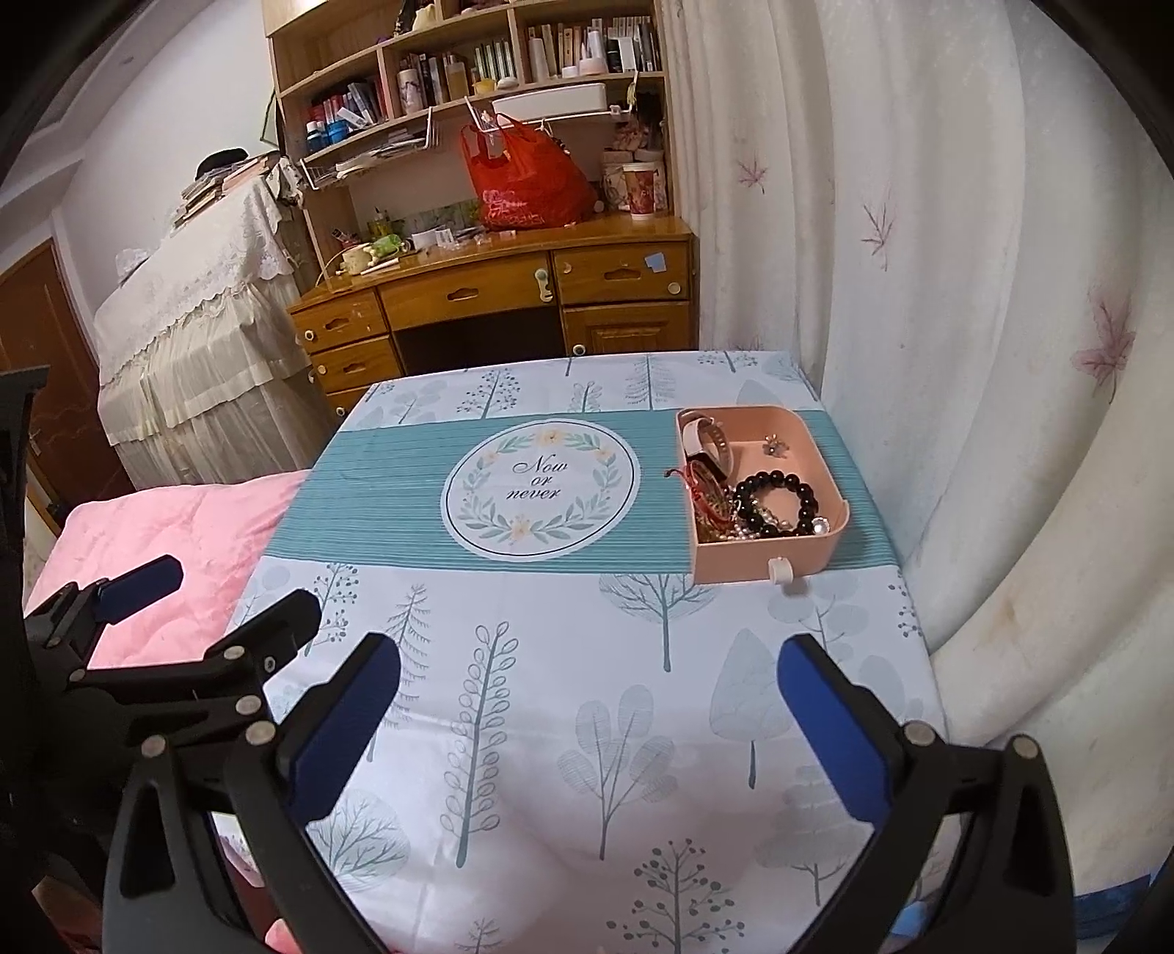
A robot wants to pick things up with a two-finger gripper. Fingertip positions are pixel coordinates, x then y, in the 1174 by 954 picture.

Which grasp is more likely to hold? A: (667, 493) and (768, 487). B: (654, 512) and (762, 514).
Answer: A

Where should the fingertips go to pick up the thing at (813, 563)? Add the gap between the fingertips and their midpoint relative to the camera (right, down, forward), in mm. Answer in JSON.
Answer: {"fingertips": [[671, 504], [751, 470]], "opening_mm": 86, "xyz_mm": [108, -16, 377]}

